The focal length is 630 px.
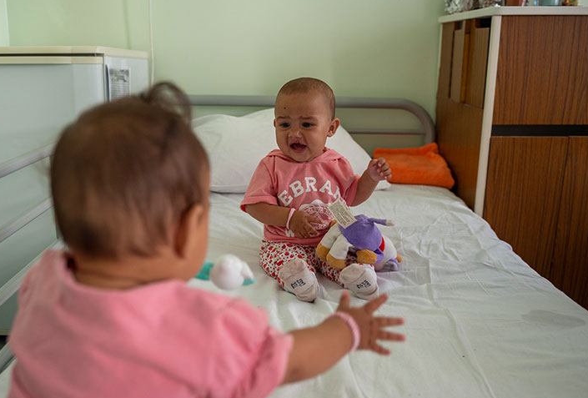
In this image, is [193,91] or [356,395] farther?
[193,91]

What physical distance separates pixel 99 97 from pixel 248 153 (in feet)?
1.92

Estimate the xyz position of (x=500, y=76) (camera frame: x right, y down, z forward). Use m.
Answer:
(0.72, -0.43, 2.28)

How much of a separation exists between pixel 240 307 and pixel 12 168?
0.77 metres

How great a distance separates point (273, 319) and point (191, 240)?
2.14 ft

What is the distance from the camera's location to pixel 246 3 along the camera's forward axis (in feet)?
9.14

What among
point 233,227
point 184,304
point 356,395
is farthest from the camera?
point 233,227

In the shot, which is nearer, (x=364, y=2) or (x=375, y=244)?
(x=375, y=244)

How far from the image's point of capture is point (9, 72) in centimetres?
205

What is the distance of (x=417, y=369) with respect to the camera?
3.91 feet

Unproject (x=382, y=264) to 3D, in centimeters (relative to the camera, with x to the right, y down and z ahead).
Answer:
(23, 17, 169)

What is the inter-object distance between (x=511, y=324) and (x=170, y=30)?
6.60 ft

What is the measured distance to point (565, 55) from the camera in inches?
89.7

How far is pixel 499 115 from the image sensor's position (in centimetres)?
231

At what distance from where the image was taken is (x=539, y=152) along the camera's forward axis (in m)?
2.34

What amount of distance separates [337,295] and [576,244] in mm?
1272

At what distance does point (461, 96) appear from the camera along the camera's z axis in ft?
8.37

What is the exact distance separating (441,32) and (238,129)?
1038mm

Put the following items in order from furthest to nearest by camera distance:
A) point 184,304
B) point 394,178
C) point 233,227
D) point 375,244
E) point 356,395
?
point 394,178 > point 233,227 > point 375,244 > point 356,395 > point 184,304

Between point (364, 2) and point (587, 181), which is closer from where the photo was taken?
point (587, 181)

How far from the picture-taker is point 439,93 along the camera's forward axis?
9.40 ft

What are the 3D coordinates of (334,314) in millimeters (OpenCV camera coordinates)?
(56, 160, 874)

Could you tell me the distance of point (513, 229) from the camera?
2.40 meters
